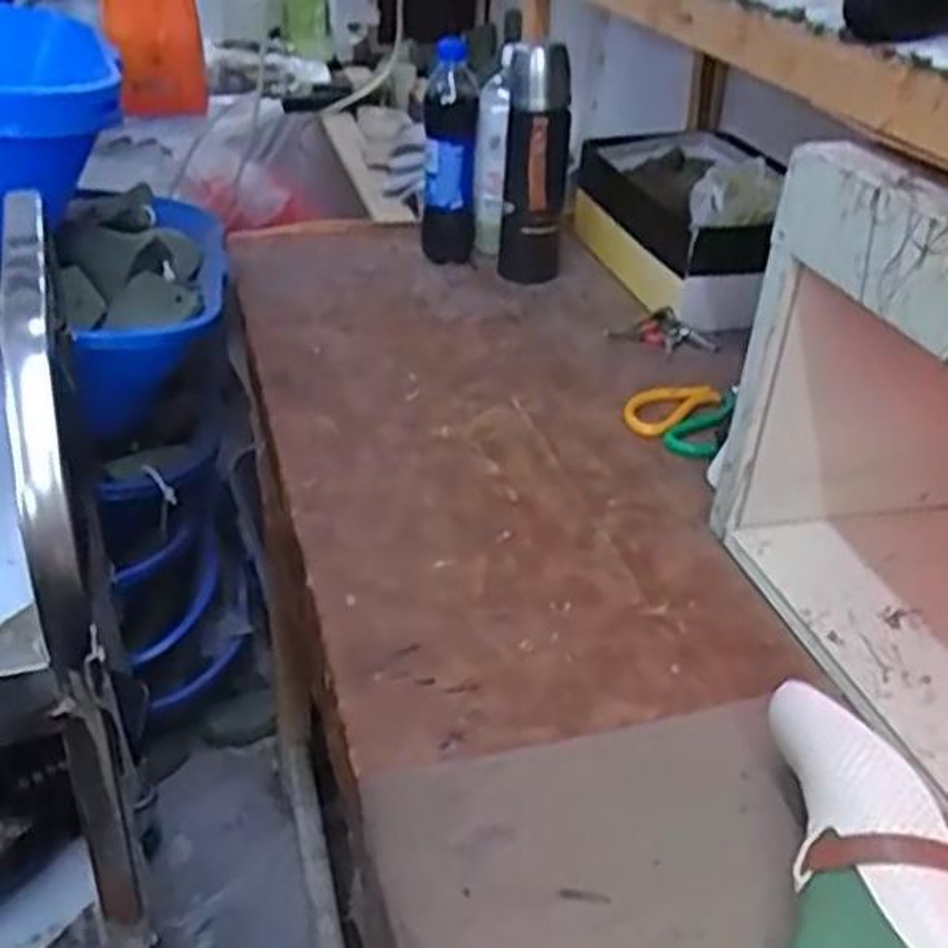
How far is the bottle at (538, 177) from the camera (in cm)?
106.3
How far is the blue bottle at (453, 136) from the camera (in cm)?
111.3
